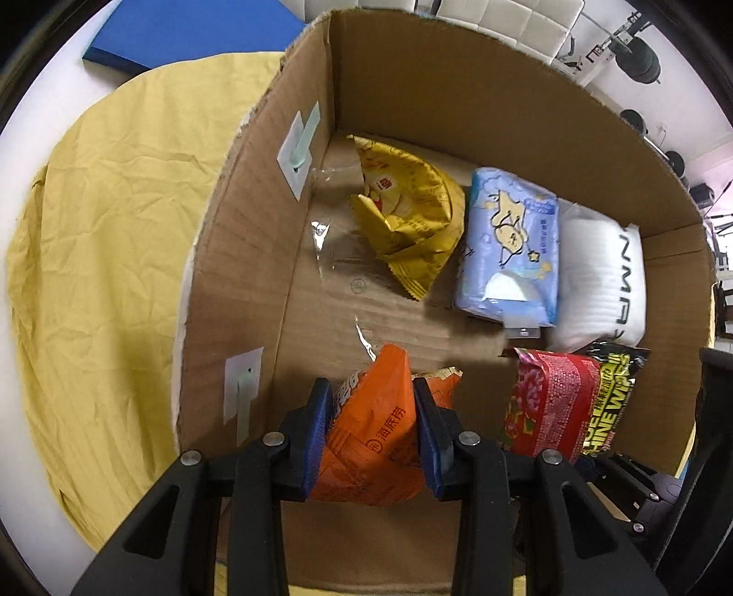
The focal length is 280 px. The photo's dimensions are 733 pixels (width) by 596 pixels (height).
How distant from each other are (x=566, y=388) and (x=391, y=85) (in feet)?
0.631

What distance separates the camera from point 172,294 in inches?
6.53

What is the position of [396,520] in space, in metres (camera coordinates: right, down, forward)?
(0.022, 0.162, 0.174)

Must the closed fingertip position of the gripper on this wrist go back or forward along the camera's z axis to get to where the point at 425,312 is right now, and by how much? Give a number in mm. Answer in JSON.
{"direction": "forward", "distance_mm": 47}

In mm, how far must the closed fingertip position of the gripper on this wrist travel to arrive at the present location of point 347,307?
58

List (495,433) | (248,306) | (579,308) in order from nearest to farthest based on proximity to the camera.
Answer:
1. (248,306)
2. (579,308)
3. (495,433)

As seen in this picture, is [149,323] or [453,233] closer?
[453,233]

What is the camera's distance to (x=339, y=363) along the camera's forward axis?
0.172 meters

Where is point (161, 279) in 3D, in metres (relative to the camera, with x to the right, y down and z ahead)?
(-0.152, -0.023, 0.165)

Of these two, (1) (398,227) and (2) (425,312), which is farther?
(2) (425,312)

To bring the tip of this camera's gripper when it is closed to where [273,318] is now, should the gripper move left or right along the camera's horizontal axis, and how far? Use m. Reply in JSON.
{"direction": "left", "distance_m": 0.052}

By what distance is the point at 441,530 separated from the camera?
0.177 m

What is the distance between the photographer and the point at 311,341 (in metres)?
0.171

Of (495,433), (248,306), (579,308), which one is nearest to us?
(248,306)

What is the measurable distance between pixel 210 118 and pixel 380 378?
0.815 feet

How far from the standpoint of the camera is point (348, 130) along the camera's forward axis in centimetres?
17.2

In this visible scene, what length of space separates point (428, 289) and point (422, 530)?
193 millimetres

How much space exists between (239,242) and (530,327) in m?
0.160

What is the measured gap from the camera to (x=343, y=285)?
0.569 feet

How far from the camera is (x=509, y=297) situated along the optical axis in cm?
15.0

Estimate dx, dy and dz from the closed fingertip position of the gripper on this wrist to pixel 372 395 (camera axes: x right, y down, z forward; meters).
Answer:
(0.002, -0.005, -0.034)

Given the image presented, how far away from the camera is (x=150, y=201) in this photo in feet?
0.537

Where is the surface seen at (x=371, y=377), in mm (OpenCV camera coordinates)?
(1, 23, 99)

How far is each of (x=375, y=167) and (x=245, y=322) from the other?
0.098m

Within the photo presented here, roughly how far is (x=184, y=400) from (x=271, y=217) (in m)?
0.083

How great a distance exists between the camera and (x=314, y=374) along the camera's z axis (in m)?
0.171

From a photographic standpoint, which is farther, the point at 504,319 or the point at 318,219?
the point at 318,219
